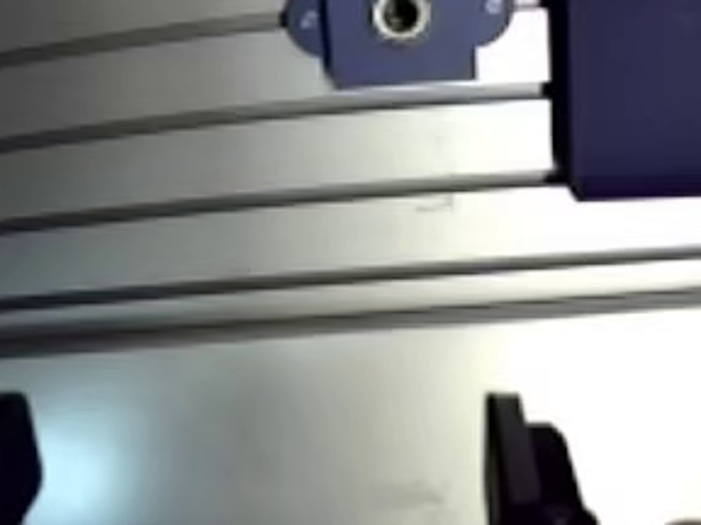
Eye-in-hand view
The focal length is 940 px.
Input: What's the depth of point (383, 185) in this frame? Measure in millimeters.
Output: The distance between the lens and point (383, 185) is 524mm.
Input: Checking: how far is point (641, 108) from my camera right now? Measure in millimeters.
Output: Along the camera's viewing axis, point (641, 108) is 489mm out.
Input: How much distance separates the camera from point (125, 292)? Measure in millimeters.
Output: From the viewpoint of this photo, point (125, 292) is 554mm away.
Input: Relative to point (514, 10), how far back does point (368, 518) sit? Measure in millimeters.
Output: From the viewpoint, point (368, 518) is farther than point (514, 10) by approximately 120mm.
Input: So how far away from us is point (376, 23) in this picture? Measure in millimeters.
Output: The distance from the camera to point (376, 23) is 460mm.
Input: is point (142, 271) closer than 1000mm to the camera
True or false?
Output: True.
Input: Not the pixel distance, the real one: how far is point (376, 23) from point (368, 518)? Measure in millimeters.
Output: Taking depth into account, point (376, 23) and point (368, 518) are 317mm apart.
